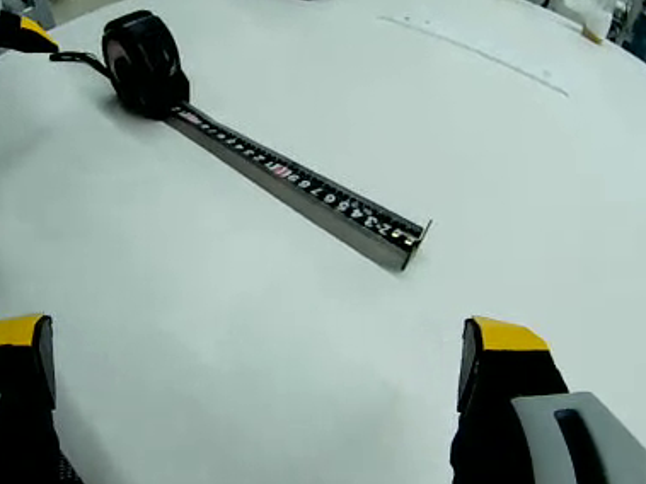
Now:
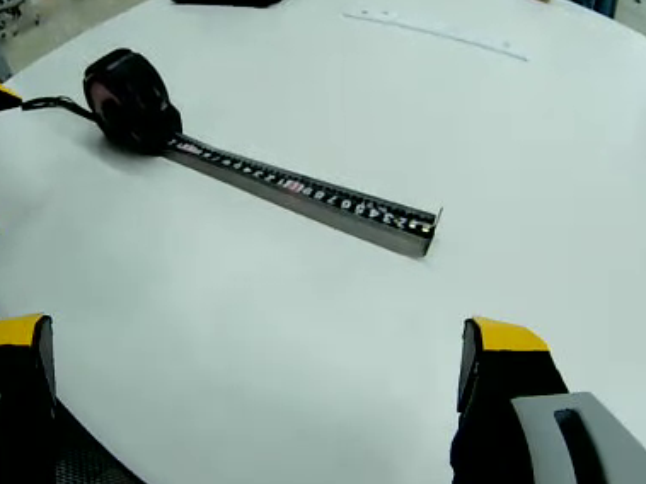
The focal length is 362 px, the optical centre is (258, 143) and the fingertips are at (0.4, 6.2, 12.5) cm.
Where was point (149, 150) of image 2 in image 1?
[152, 114]
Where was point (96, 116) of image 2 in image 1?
[110, 74]
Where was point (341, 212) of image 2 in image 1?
[323, 206]
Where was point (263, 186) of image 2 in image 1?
[252, 166]
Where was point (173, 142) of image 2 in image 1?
[176, 109]
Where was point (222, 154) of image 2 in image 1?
[219, 127]
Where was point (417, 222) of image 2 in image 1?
[402, 232]
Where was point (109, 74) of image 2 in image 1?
[125, 31]
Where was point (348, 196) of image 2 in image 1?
[334, 191]
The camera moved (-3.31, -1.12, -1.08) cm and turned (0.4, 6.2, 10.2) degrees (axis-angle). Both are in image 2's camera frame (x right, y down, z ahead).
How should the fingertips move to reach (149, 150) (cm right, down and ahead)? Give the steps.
In image 1: (152, 114)
Lens distortion: small
Corrected for the turn = (152, 114) rotated by (-0.4, -6.2, -10.2) degrees = (105, 139)
Shift in x = 105 - 149 = -44 px
Pixels from centre = 105 - 258 = -153 px
Depth = (focal length × move right - pixels from centre × move ahead) / shift = (362 × (-3.31) - (-153) × (-1.08)) / (-44) = (-1198.22 - 165.24) / (-44) = -1363.46 / (-44) = 31.0 cm
Right of the camera ≈ -9.6 cm
Down from the camera ≈ 0.7 cm
From the fingertips = (right, down, depth) - fingertips = (-9.6, 0.7, 31.0) - (0.4, 6.2, 12.5) = (-10.0, -5.5, 18.5) cm
Between the fingers? no
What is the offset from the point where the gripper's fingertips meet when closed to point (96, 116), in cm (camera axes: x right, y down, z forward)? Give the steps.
In image 1: (110, 74)
Lens distortion: small
Corrected for the turn = (110, 74) rotated by (-0.4, -6.2, -10.2) degrees = (52, 105)
Shift in x = 52 - 96 = -44 px
Pixels from centre = 52 - 258 = -206 px
Depth = (focal length × move right - pixels from centre × move ahead) / shift = (362 × (-3.31) - (-206) × (-1.08)) / (-44) = (-1198.22 - 222.48) / (-44) = -1420.7 / (-44) = 32.3 cm
Right of the camera ≈ -15.6 cm
Down from the camera ≈ -2.6 cm
From the fingertips = (right, down, depth) - fingertips = (-15.6, -2.6, 32.3) - (0.4, 6.2, 12.5) = (-16.0, -8.8, 19.8) cm
Between the fingers? no
